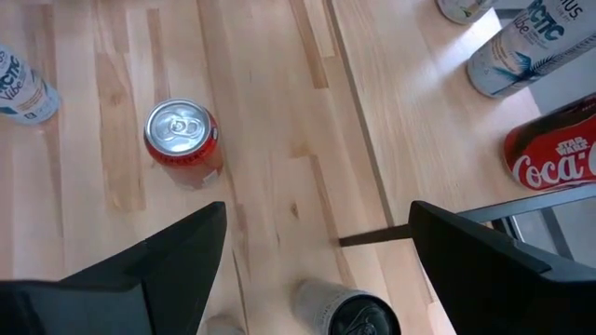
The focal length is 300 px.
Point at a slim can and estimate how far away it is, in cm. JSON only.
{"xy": [30, 98], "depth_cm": 31.7}
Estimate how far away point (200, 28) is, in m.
0.433
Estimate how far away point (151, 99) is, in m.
0.390
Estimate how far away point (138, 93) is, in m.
0.388
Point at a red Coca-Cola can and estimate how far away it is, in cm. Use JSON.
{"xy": [181, 126], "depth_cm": 25.9}
